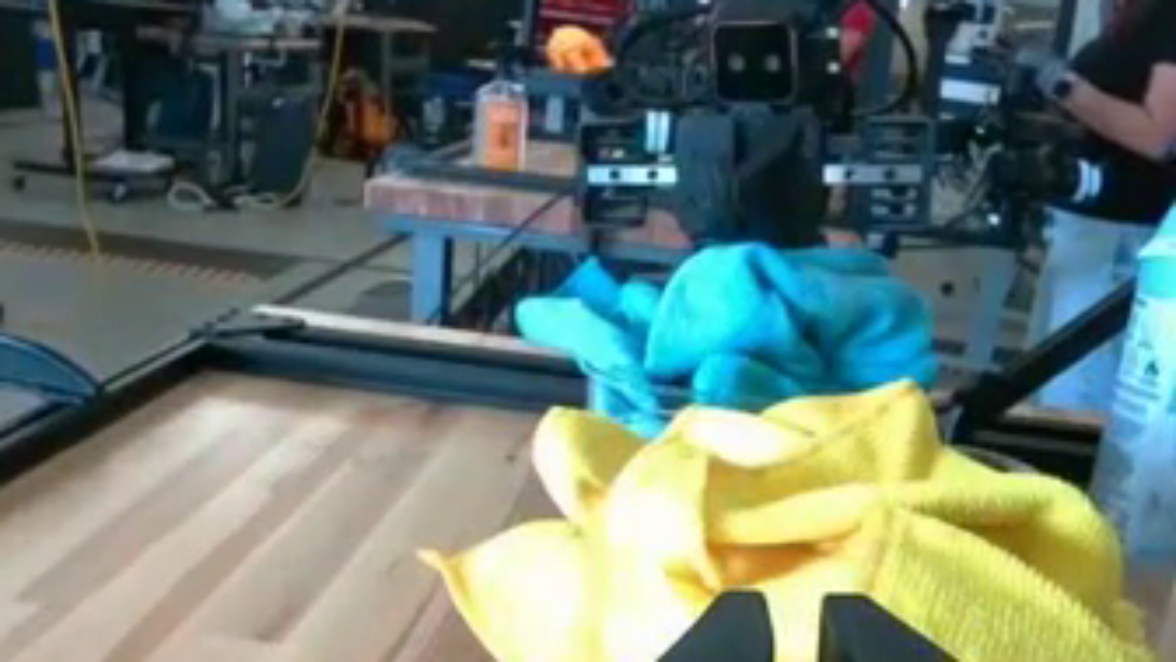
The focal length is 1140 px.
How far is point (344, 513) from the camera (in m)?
0.577
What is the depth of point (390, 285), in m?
4.091
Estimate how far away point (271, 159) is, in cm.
473.9
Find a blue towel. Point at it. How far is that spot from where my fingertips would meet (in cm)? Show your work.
Where the fingertips would meet: at (806, 654), depth ≈ 11.0 cm
Blue towel: at (775, 323), depth ≈ 51.7 cm
Ahead = object depth - fingertip depth = 51.7 - 11.0 = 40.7 cm
Right of the fingertips ≈ 2.3 cm
Down from the fingertips ≈ -7.9 cm
Total distance = √(ahead² + right² + down²) = √(40.7² + 2.3² + (-7.9)²) = 41.5 cm
